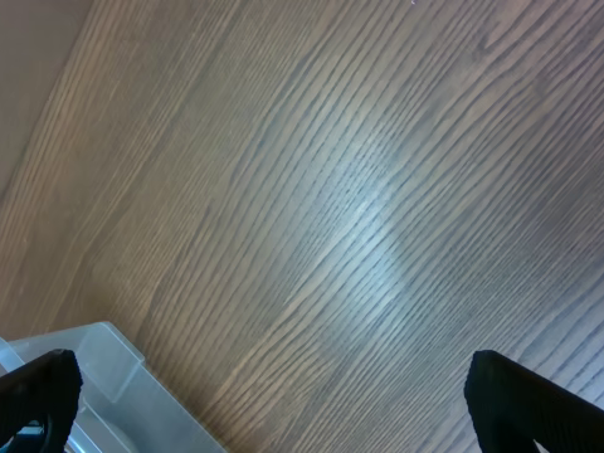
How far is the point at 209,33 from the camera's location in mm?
392

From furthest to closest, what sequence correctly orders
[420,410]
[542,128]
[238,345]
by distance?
[238,345]
[420,410]
[542,128]

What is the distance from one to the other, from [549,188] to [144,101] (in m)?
0.380

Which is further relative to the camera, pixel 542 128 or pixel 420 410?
pixel 420 410

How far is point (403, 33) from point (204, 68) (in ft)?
0.616

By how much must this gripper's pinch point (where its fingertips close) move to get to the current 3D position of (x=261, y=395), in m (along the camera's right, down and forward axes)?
(-0.032, 0.132, 0.305)

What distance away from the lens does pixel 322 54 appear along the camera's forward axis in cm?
36.1

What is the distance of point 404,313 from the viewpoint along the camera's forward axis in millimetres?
354

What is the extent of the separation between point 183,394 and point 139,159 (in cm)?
25.8

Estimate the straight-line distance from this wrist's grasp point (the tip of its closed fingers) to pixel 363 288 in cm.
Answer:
27.6

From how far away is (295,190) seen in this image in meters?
0.376

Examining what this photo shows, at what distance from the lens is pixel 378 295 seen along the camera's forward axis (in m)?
0.360

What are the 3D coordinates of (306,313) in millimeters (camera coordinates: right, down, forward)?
(3, 81, 380)

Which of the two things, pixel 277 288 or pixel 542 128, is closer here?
pixel 542 128

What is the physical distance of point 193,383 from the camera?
1.388ft

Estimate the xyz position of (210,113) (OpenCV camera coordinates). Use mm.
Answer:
(-91, -111, 398)

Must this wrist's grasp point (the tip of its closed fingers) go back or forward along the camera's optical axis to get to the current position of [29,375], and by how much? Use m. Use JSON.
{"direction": "back", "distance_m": 0.018}

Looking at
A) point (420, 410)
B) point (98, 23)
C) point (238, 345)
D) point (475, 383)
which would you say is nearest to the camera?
point (475, 383)

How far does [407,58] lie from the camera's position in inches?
13.41

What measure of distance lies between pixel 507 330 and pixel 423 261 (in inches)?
3.19

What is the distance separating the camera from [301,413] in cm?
38.8

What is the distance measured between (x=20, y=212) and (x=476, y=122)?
0.521m

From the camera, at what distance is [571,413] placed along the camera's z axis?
2.65 inches

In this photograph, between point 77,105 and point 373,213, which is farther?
point 77,105

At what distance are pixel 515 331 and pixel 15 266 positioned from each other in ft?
1.844

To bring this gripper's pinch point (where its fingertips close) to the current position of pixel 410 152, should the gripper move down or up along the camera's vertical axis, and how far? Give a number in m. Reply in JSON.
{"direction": "up", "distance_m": 0.095}

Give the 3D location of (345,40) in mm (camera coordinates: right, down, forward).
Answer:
(37, -160, 355)
